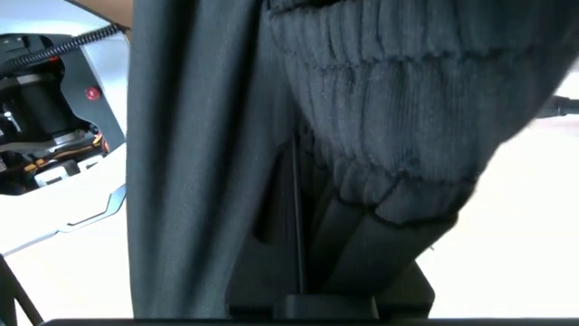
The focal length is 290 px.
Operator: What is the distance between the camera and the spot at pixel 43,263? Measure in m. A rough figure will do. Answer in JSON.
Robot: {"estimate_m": 0.77}
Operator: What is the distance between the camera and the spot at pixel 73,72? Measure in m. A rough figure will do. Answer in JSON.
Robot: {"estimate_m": 0.66}
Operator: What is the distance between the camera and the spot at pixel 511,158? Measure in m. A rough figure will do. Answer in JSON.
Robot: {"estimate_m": 0.69}
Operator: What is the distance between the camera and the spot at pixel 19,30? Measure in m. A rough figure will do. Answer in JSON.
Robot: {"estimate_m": 0.60}
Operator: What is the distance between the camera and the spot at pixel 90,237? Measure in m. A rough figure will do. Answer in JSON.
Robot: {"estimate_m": 0.80}
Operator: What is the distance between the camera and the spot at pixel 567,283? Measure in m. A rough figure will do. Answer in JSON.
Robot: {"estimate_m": 0.74}
